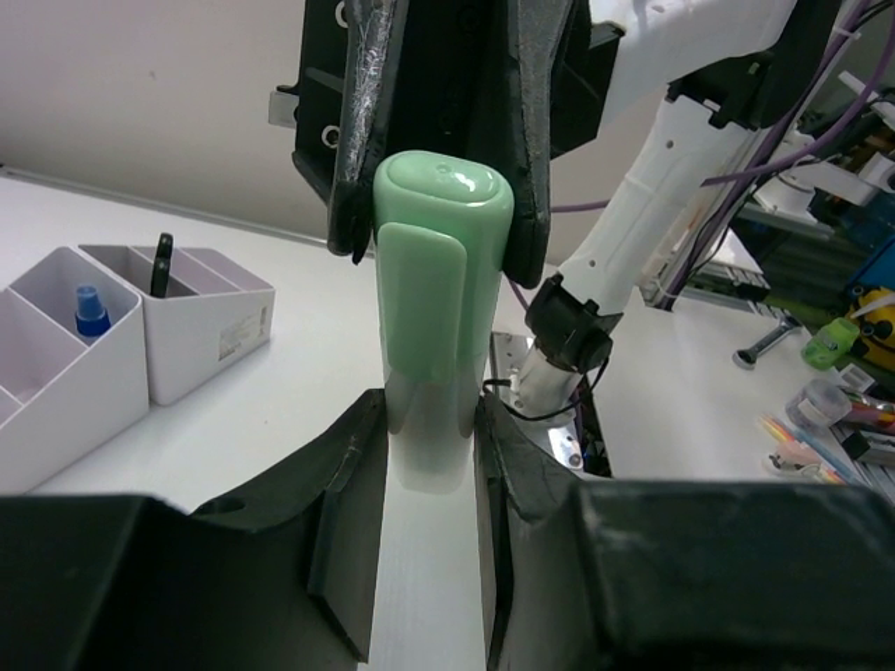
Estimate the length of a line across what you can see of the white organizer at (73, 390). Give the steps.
Actual span ≈ 16.9 cm
Opposite edges: (74, 250), (74, 460)
Span in pixels = 460 − 250 = 210 px
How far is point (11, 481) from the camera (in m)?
0.40
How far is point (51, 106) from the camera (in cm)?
70.5
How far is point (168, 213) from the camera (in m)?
0.73
